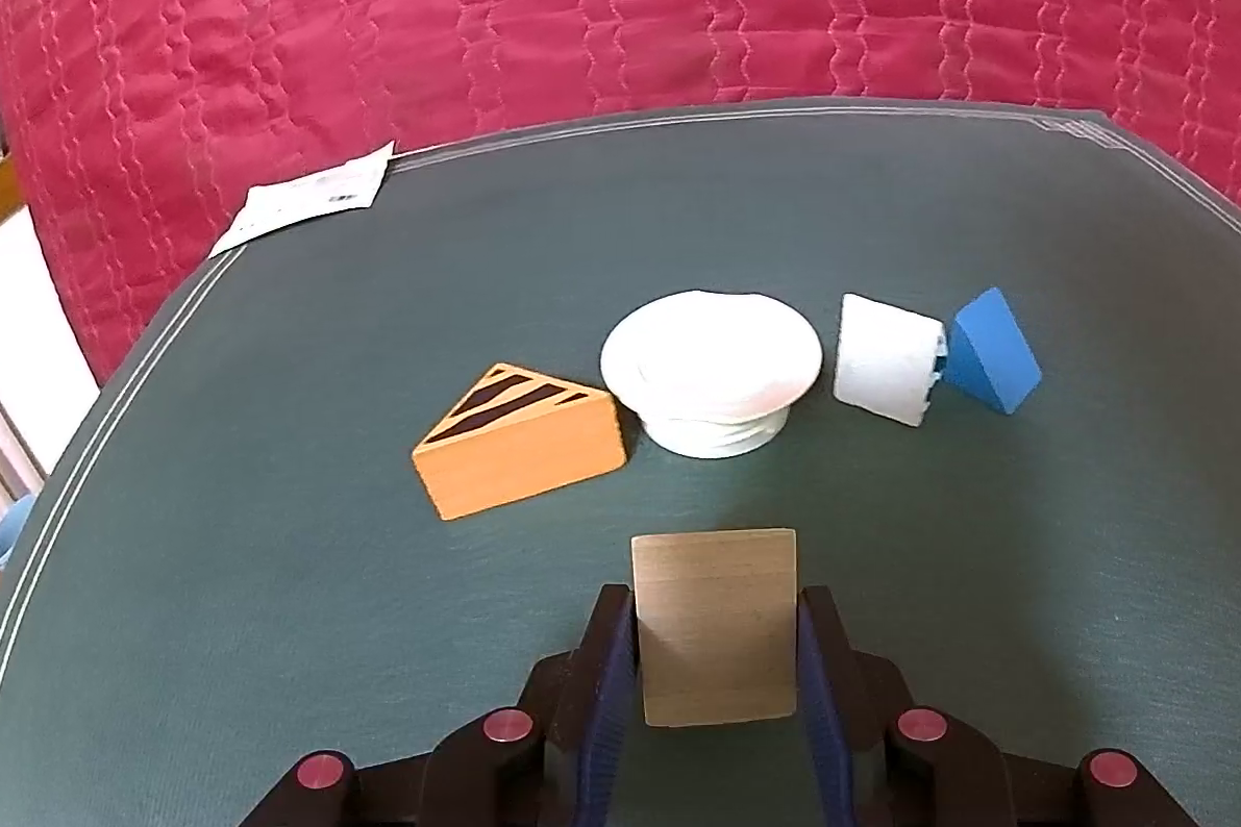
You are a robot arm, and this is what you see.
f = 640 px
<question>If a printer prints this photo starting from its bottom edge, which of the orange striped wedge at (520, 445) or the plain pale wooden block at (715, 622) gets printed first?</question>
<answer>The plain pale wooden block.</answer>
<question>If your gaze crosses the photo side to side and lands on the orange striped wedge at (520, 445) earlier than the paper slip at (312, 205), which edge is it heading toward, left or right?</question>
<answer>Left.</answer>
<question>Suppose the orange striped wedge at (520, 445) is centered in the frame; which way should the camera turn to center the paper slip at (312, 205) instead, left or right?</question>
<answer>Left.</answer>
<question>From the camera's view, is the claim 'the blue wedge at (994, 351) is not right of the plain pale wooden block at (715, 622)' mistaken?</question>
<answer>Yes.</answer>
<question>Compared with the left side of the image, does the right side show more or less of the blue wedge at (994, 351)?</question>
<answer>More.</answer>
<question>Scrolling through this picture from its lower end, which of the white block at (885, 361) or the paper slip at (312, 205) do you come across first?</question>
<answer>The white block.</answer>
